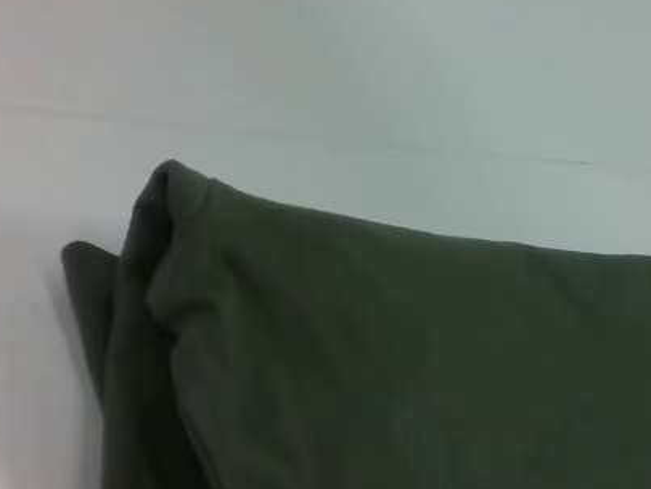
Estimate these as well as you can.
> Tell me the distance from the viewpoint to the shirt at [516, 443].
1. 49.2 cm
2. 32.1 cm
2
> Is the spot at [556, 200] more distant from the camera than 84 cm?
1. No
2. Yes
1
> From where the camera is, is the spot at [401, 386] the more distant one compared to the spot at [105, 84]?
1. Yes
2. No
2
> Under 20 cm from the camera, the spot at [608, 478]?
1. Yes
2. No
2
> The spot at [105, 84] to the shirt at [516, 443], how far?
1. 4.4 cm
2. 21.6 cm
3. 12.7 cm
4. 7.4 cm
2
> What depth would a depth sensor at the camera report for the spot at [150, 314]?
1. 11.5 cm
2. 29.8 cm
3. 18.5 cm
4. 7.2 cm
2
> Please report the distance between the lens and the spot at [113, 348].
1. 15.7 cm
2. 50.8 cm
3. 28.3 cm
3
